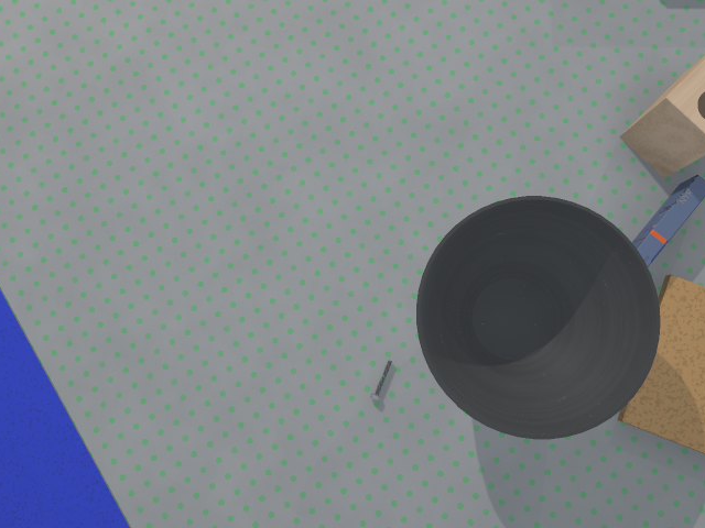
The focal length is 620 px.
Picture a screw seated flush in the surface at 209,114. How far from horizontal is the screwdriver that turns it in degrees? 90
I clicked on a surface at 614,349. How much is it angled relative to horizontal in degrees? 59
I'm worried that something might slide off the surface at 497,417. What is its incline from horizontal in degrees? 67
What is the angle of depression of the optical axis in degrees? 83
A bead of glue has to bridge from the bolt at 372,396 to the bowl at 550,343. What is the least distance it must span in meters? 0.050
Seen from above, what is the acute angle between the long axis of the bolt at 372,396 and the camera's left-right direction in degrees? 67
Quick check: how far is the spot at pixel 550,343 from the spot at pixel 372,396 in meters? 0.137
